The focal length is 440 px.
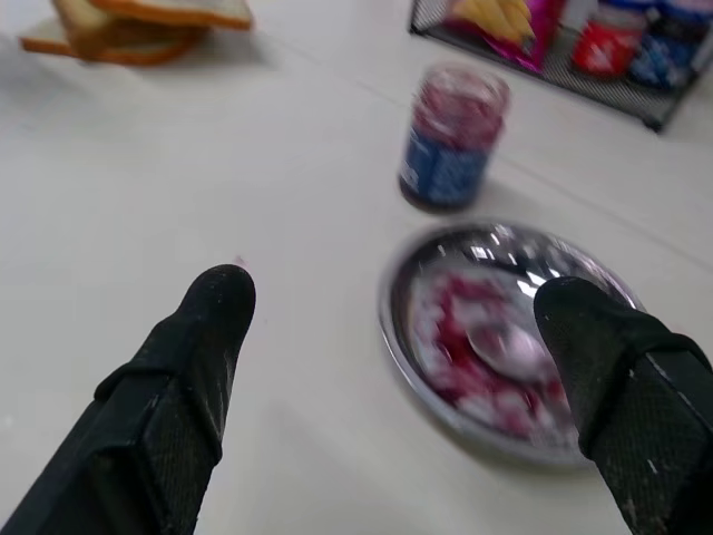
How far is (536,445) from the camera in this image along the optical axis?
181 millimetres

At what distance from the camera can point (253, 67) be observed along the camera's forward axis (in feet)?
1.44

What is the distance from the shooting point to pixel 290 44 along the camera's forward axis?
0.49m

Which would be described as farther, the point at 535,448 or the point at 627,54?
the point at 627,54

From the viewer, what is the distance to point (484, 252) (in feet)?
0.87

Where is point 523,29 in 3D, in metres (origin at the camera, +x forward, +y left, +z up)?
(0.471, -0.187, 0.258)

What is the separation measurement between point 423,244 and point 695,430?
0.20 m

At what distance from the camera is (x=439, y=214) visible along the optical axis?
301 mm

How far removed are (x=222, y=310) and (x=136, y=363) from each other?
0.071ft

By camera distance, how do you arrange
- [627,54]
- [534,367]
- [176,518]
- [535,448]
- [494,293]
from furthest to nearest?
1. [627,54]
2. [494,293]
3. [534,367]
4. [535,448]
5. [176,518]

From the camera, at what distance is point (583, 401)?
8.2 centimetres

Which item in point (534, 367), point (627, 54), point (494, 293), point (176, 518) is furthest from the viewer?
point (627, 54)

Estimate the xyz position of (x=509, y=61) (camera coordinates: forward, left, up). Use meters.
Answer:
(0.499, -0.182, 0.236)

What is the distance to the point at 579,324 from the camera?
0.09 metres

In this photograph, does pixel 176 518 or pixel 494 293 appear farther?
pixel 494 293

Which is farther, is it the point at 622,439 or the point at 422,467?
the point at 422,467

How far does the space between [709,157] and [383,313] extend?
385 mm

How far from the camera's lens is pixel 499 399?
0.663 ft

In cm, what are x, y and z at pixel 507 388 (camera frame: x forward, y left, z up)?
(20.7, -7.5, -5.8)

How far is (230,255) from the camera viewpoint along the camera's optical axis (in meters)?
0.26

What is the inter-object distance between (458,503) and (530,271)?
141 millimetres

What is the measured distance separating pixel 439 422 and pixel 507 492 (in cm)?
3.8

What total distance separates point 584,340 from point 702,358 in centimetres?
1.9
